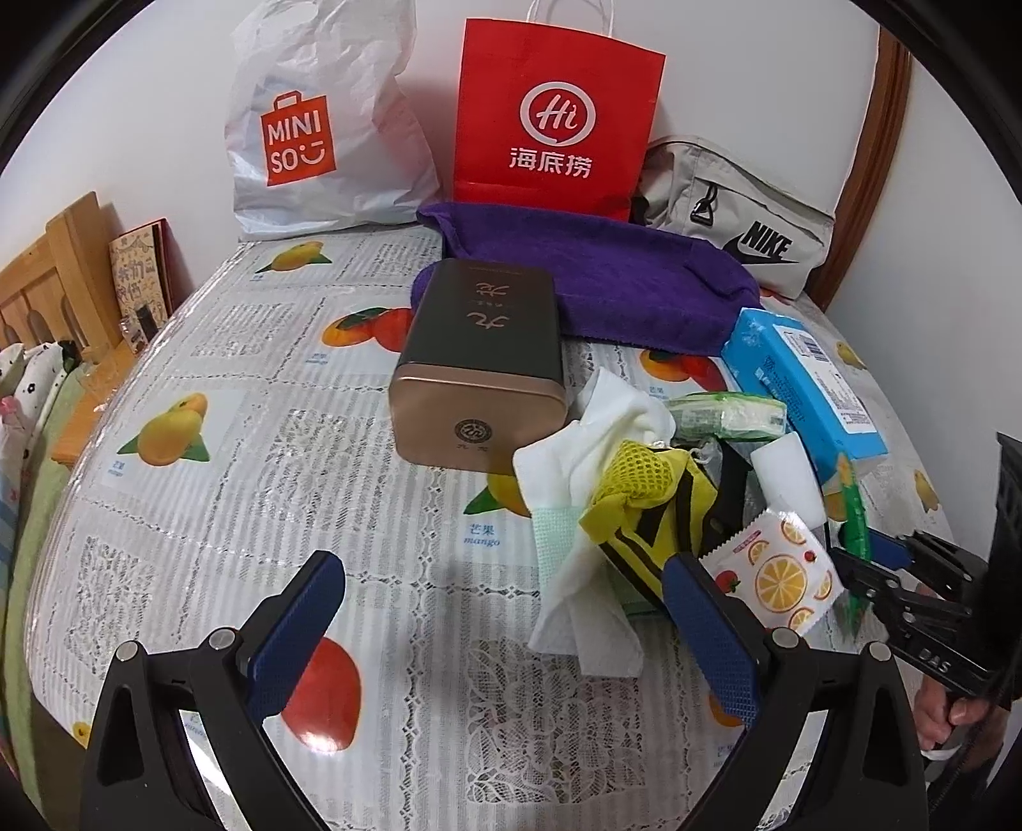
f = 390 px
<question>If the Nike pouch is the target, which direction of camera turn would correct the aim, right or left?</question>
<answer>right</answer>
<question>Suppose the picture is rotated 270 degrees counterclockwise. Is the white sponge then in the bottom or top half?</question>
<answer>bottom</answer>
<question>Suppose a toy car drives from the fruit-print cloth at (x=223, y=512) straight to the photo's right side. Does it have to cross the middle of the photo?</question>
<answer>yes</answer>
